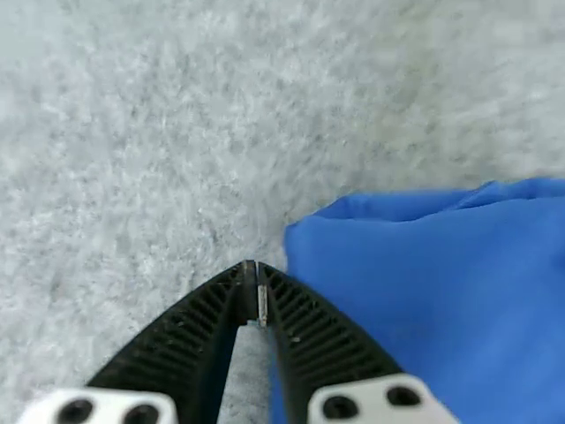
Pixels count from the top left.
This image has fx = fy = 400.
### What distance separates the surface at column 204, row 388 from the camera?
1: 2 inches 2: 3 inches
2: 3 inches

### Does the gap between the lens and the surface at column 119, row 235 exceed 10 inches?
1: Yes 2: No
2: No

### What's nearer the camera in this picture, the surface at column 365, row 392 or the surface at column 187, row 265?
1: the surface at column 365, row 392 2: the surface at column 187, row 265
1: the surface at column 365, row 392

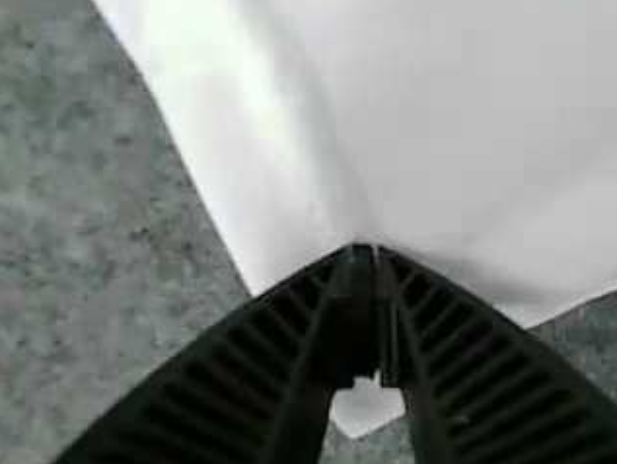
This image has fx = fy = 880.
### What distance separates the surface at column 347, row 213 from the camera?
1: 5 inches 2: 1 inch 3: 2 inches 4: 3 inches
1: 5 inches

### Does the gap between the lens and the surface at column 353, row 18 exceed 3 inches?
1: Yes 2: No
1: Yes

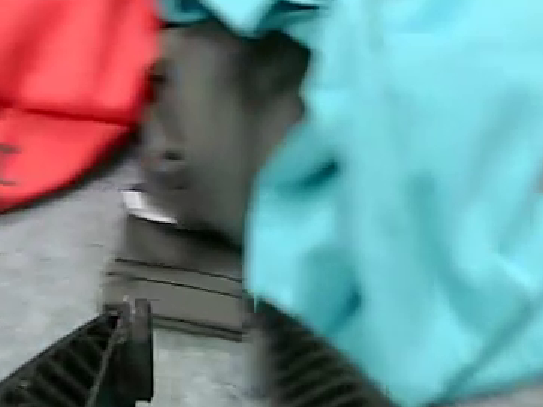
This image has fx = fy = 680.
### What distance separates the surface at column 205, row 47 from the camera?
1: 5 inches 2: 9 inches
2: 9 inches

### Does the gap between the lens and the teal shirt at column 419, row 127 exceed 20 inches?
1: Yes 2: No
2: No

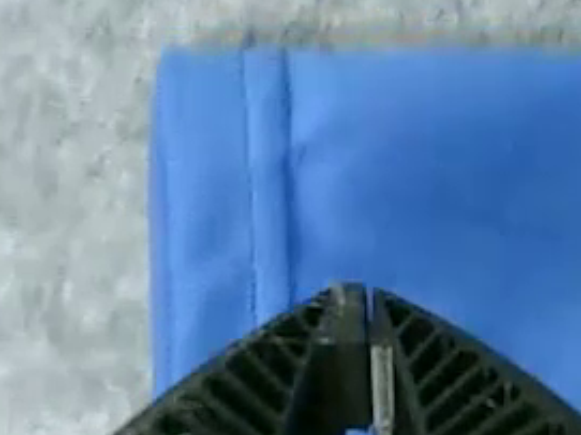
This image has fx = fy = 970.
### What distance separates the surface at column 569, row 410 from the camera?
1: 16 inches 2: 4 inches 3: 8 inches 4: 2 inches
2: 4 inches

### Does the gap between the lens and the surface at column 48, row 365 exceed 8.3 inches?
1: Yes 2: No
2: No

